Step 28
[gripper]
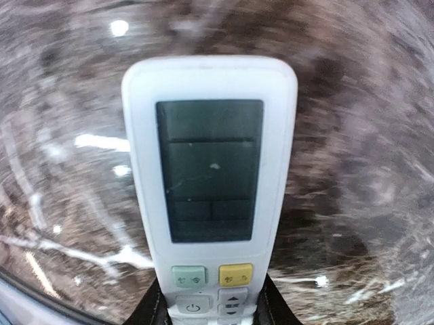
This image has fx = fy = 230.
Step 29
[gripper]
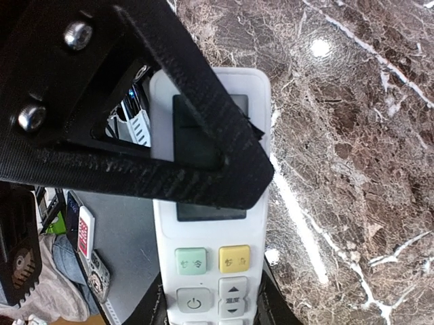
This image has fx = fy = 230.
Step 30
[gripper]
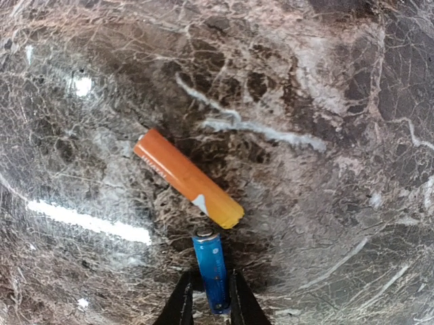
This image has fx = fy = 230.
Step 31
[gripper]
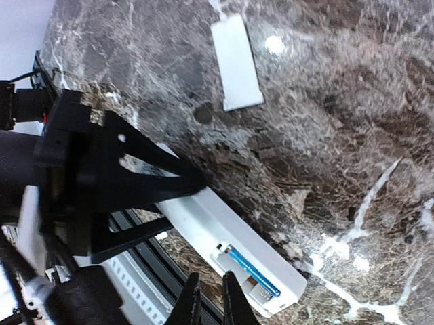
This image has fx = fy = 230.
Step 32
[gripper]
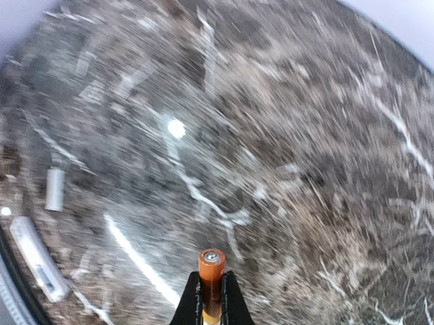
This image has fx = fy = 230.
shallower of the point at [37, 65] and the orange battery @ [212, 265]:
orange battery @ [212, 265]
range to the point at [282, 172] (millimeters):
235
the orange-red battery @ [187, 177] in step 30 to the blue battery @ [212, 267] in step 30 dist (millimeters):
36
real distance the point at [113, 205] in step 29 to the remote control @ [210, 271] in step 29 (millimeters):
392
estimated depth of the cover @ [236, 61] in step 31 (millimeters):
137
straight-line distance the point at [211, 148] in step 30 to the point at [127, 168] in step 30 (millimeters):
32
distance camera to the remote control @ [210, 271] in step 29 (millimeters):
70
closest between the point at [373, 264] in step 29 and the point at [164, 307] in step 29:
point at [164, 307] in step 29
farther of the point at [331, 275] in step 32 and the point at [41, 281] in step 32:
point at [41, 281] in step 32
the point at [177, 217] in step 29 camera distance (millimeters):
67
